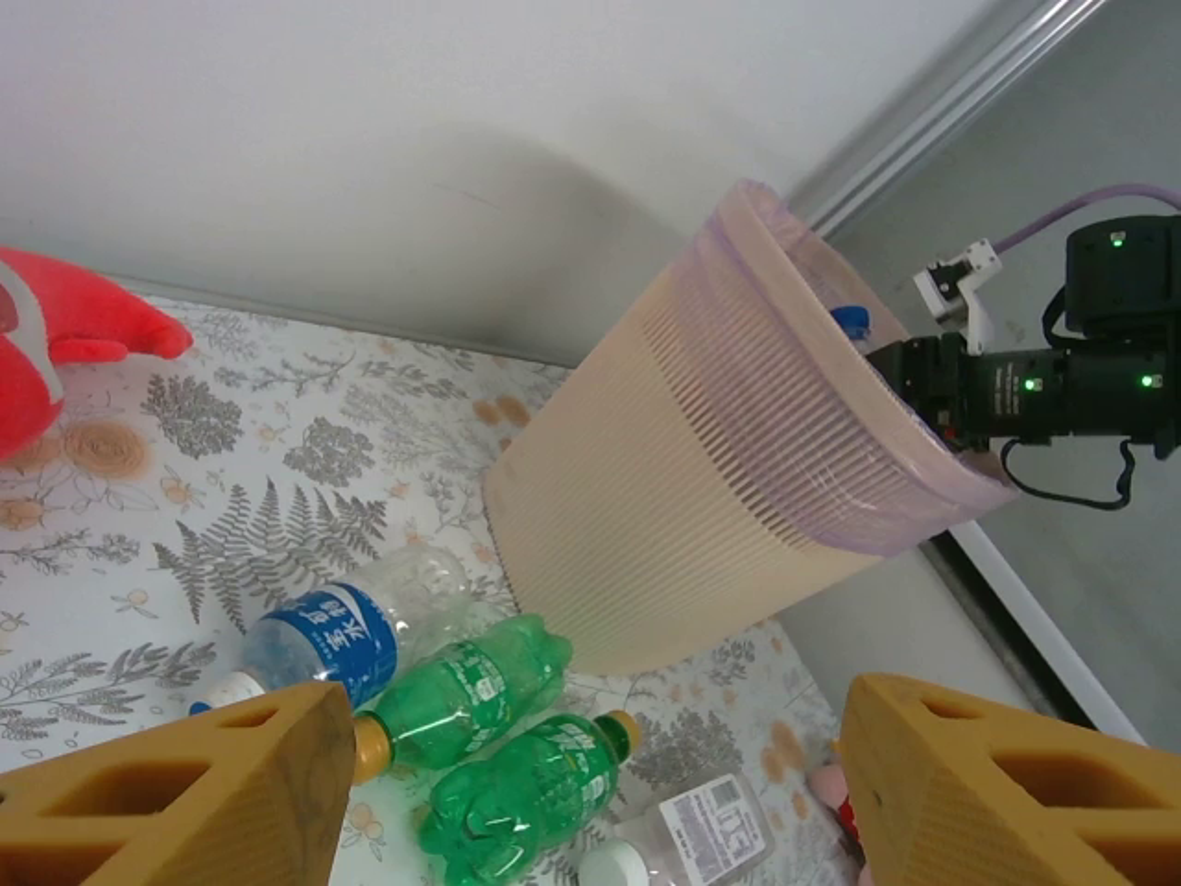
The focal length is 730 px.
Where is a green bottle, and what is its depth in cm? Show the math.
Pixel: (462, 696)
Opposite edges: (428, 657), (483, 745)
Span in the image = √((483 - 428)² + (745 - 657)²) = 104 px
Physical span ≈ 5.6 cm
Distance from the camera = focal length · physical span / span in the image = 730 · 5.6 / 104 = 39.3 cm
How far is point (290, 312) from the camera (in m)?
0.569
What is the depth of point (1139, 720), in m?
0.699
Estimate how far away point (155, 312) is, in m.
0.413
